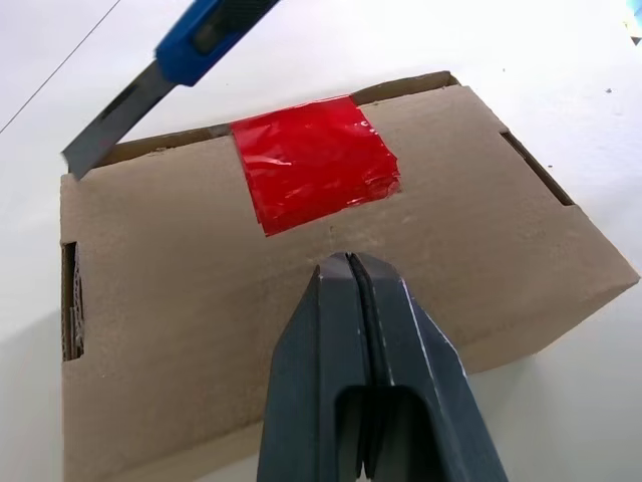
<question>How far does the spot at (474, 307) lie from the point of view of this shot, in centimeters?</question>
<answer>9.7 cm</answer>
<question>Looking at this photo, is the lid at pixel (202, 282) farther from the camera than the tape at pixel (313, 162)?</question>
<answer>No</answer>
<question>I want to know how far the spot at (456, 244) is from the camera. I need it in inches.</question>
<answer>4.2 in</answer>
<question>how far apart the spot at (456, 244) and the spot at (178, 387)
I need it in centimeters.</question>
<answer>7.8 cm</answer>
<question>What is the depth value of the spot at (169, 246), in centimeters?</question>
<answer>11.0 cm</answer>
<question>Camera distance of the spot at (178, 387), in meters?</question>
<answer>0.087 m</answer>
